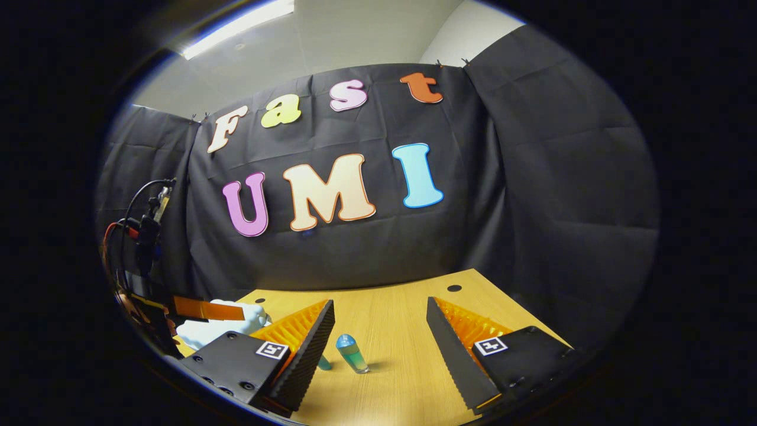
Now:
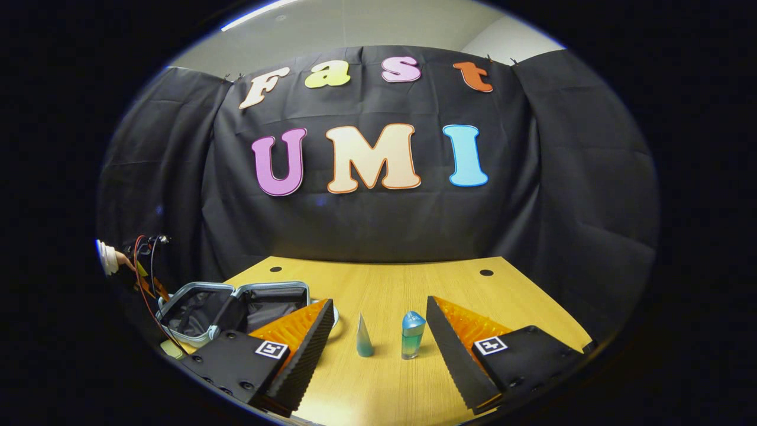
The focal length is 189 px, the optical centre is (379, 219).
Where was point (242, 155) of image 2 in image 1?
[216, 199]
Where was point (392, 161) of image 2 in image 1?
[345, 194]
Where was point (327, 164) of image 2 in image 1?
[288, 204]
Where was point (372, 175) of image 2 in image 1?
[329, 210]
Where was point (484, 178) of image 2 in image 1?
[439, 196]
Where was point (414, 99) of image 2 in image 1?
[362, 125]
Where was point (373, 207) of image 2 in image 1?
[335, 239]
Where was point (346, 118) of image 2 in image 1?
[300, 155]
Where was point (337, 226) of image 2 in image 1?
[307, 260]
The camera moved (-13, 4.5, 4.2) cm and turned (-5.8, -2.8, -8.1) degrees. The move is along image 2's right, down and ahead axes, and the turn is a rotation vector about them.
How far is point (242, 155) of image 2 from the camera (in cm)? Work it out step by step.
Match in image 1: (216, 199)
Lens distortion: too large to triangulate
Estimated depth ≈ 72.4 cm
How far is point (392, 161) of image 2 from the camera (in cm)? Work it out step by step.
Match in image 1: (345, 194)
Lens distortion: too large to triangulate
Estimated depth ≈ 71.6 cm
